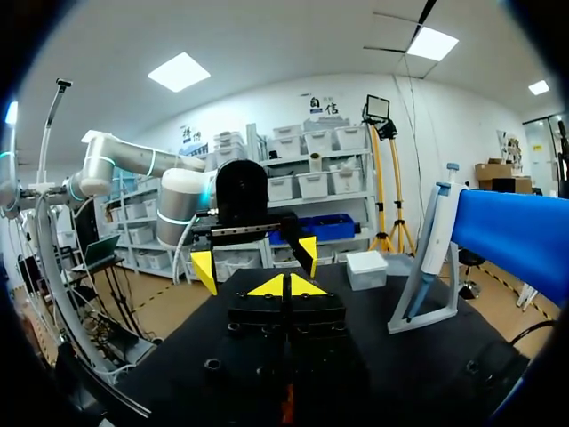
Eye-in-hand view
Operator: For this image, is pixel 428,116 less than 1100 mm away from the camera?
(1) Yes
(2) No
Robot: (2) No
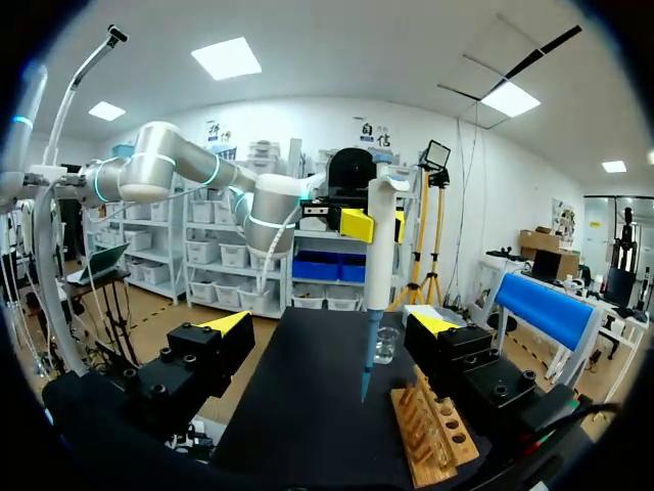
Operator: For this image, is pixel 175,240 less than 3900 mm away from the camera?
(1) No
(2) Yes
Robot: (2) Yes
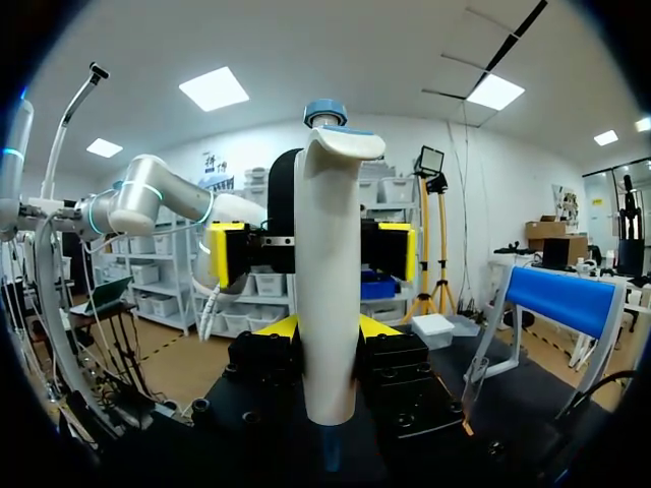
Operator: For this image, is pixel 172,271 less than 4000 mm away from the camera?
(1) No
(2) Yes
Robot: (2) Yes
